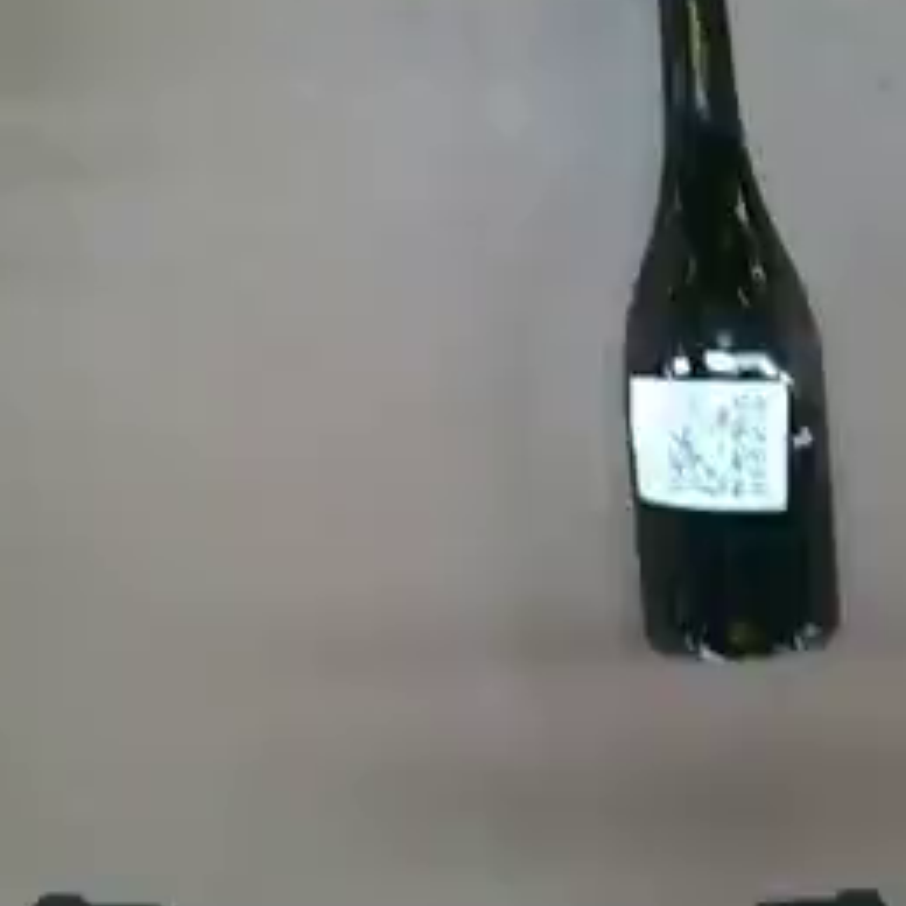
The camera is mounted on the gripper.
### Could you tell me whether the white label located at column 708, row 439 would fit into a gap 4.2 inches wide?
yes

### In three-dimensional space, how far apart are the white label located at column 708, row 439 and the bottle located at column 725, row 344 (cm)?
3.9 centimeters

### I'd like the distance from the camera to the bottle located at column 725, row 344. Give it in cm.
54.6 centimeters

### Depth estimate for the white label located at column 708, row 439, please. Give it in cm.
54.3 centimeters

